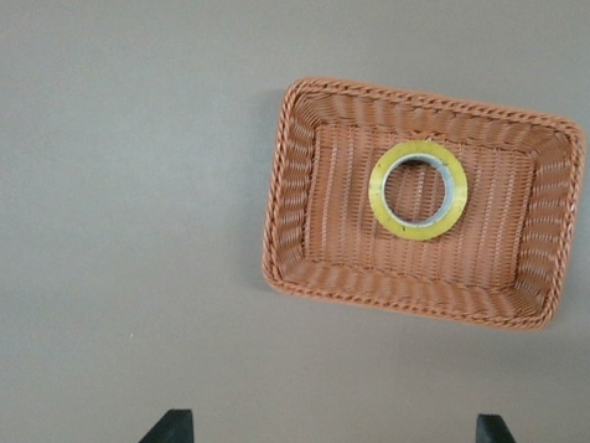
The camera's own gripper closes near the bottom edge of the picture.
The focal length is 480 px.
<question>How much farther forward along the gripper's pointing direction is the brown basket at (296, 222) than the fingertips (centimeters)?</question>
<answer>43.7 centimeters.</answer>
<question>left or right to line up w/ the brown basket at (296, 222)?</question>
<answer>Left.</answer>
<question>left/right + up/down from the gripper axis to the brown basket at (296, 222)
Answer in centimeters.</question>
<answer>7.6 centimeters to the left, then 6.8 centimeters up.</answer>
